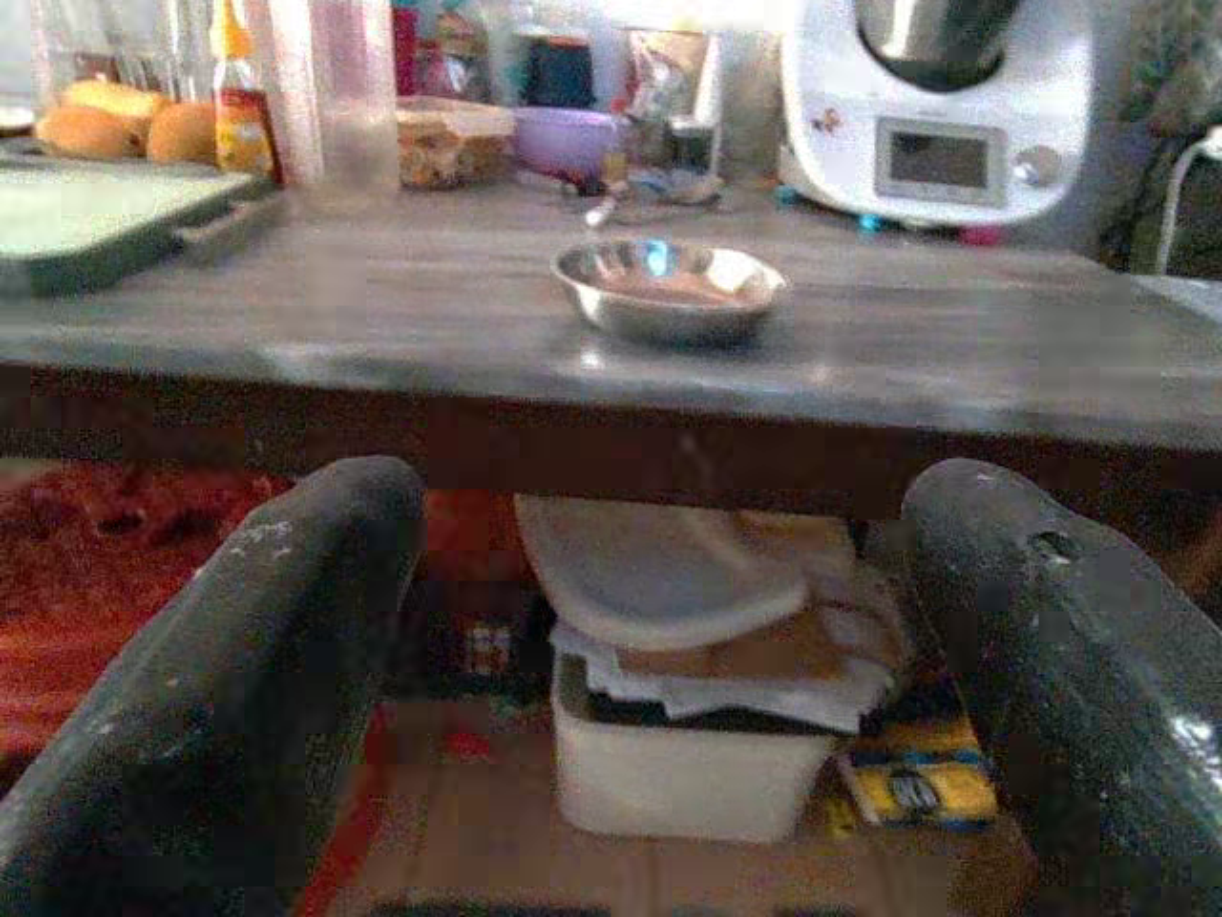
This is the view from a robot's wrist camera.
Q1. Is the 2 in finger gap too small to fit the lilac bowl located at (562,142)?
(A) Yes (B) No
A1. A

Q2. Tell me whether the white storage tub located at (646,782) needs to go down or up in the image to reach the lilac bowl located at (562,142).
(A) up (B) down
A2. A

